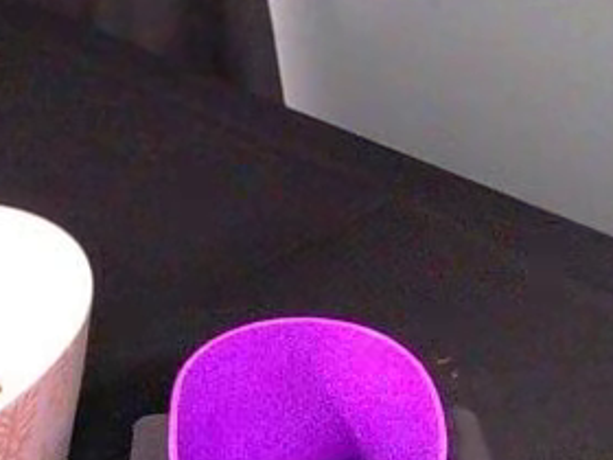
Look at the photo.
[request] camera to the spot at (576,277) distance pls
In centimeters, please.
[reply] 38.0
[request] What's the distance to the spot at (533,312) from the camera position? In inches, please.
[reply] 14.3
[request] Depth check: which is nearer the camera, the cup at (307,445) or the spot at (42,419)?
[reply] cup at (307,445)
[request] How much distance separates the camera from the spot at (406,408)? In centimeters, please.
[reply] 16.6
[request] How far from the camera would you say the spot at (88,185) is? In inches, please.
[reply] 18.8
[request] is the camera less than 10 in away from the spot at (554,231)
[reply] no
